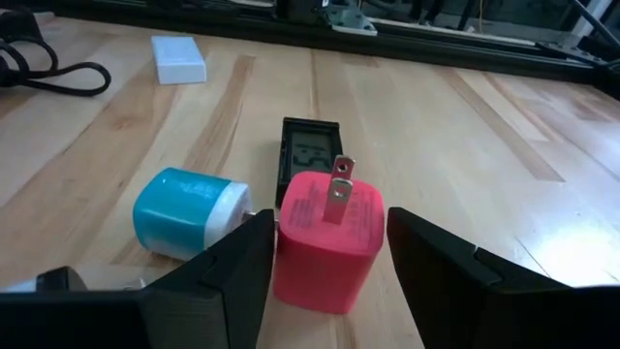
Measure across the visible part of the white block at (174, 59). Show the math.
Real span ≈ 3.4 cm
Edge pixels: (155, 60), (202, 59)
Span in pixels = √((202 - 155)² + (60 - 59)²) = 47 px
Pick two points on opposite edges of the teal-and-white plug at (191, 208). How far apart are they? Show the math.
Real span ≈ 3.2 cm
Edge pixels: (180, 258), (200, 173)
Span in pixels = √((200 - 180)² + (258 - 173)²) = 87 px
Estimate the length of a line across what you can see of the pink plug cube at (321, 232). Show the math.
Real span ≈ 3.2 cm
Edge pixels: (278, 228), (382, 239)
Span in pixels = √((382 - 278)² + (239 - 228)²) = 105 px
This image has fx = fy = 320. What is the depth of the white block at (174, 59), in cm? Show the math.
Distance = focal length × real span / span in pixels = 320 × 3.4 / 47 = 23.1 cm
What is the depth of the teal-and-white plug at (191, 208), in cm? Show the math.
Distance = focal length × real span / span in pixels = 320 × 3.2 / 87 = 11.8 cm
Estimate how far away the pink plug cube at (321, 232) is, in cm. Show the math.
Distance = focal length × real span / span in pixels = 320 × 3.2 / 105 = 9.8 cm
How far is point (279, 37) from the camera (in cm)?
33.3
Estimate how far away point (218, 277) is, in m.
0.063
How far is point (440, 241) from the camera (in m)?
0.078
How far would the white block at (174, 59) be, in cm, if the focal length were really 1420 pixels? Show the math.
Distance = focal length × real span / span in pixels = 1420 × 3.4 / 47 = 102.7 cm
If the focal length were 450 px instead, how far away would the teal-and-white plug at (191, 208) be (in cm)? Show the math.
Distance = focal length × real span / span in pixels = 450 × 3.2 / 87 = 16.6 cm
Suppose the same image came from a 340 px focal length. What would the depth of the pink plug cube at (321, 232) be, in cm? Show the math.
Distance = focal length × real span / span in pixels = 340 × 3.2 / 105 = 10.4 cm
